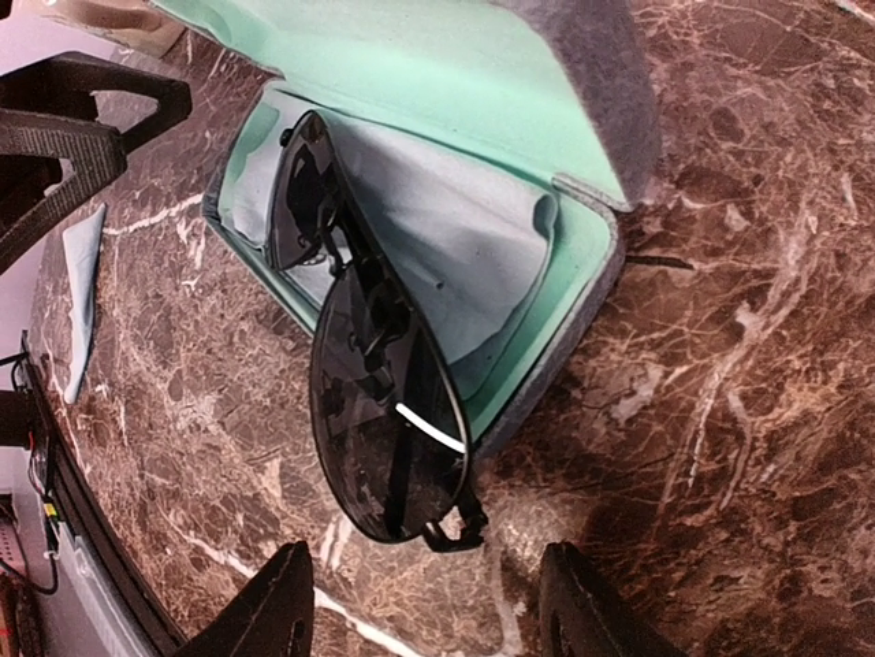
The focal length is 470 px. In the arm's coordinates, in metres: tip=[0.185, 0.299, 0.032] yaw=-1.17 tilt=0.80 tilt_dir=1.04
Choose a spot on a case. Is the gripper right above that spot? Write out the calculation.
Case: at (512, 96)
Spot straight below the gripper: (476, 541)
Offset right in the image ~ 0.026 m
Offset up in the image ~ 0.102 m
Image right, in the arm's axes = (cos(yaw), sin(yaw)) = (cos(-1.17), sin(-1.17)) = (0.390, -0.921)
Image up, in the arm's axes = (-sin(yaw), cos(yaw)) = (0.921, 0.390)
Move = offset right * image right + offset up * image up = 0.026 * (0.390, -0.921) + 0.102 * (0.921, 0.390) = (0.104, 0.016) m
New position = tip + move = (0.185, 0.299) + (0.104, 0.016) = (0.289, 0.315) m
Length of the move = sqrt(0.104**2 + 0.016**2) = 0.105 m
Lined up (within 0.02 m)? 0.105 >= 0.02, so no
